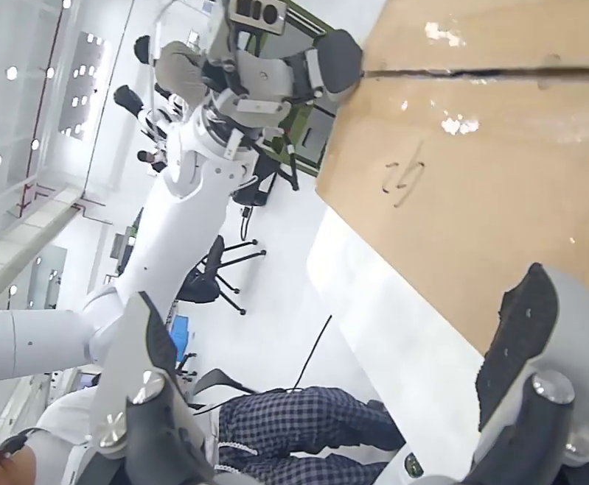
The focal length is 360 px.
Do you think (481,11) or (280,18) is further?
(280,18)

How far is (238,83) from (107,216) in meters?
6.530

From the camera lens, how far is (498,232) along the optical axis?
15.2cm

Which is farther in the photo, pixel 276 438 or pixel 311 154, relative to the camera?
pixel 311 154

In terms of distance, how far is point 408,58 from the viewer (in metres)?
0.266

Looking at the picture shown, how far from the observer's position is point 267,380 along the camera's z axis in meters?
2.241

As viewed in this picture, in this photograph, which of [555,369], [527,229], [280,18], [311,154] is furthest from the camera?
[311,154]

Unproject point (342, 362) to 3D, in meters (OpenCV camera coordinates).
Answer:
(0.199, 0.542, 1.546)

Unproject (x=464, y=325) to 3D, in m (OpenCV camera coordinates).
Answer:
(0.076, 0.038, 0.150)

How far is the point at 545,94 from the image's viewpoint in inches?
5.68

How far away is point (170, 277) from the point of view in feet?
1.733

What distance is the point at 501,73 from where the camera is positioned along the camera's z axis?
17.6 cm

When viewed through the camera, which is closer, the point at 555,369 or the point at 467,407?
the point at 555,369

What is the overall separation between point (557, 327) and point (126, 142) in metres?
6.538

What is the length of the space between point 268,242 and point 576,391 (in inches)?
119.62

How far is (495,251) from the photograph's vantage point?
150 millimetres

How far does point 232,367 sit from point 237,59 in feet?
9.621

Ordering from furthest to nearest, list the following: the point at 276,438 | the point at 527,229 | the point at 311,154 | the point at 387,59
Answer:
the point at 311,154 → the point at 276,438 → the point at 387,59 → the point at 527,229

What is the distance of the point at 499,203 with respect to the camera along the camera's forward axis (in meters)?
0.156

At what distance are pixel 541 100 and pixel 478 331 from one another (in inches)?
4.26

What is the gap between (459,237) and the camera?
0.175 m

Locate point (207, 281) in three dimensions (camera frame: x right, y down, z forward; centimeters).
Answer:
(-71.3, 32.1, 295.6)

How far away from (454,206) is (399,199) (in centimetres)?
5.4
